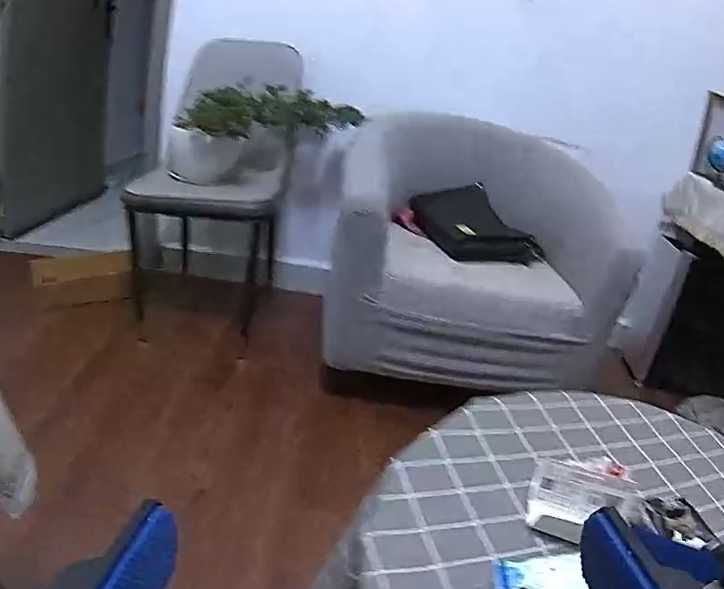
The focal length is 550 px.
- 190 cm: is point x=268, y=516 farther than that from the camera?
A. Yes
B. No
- B
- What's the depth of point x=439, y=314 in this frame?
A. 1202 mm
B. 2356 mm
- A
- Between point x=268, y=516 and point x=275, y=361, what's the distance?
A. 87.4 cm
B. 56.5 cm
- B
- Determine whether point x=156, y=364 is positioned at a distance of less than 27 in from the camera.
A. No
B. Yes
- A
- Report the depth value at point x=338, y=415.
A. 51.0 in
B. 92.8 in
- A
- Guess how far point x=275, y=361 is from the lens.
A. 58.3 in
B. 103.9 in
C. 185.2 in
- A
